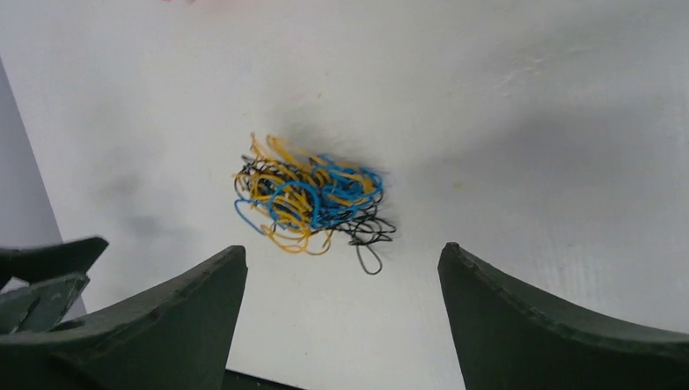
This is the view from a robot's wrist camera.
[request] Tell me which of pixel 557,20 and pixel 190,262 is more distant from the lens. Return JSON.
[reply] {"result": "pixel 190,262"}
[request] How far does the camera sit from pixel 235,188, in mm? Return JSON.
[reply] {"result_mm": 364}
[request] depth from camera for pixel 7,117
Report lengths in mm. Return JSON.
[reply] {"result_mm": 715}
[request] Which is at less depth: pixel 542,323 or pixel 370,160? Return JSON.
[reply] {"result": "pixel 542,323"}
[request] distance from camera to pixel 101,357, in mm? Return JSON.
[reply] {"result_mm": 59}
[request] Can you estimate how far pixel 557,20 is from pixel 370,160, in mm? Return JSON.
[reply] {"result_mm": 136}
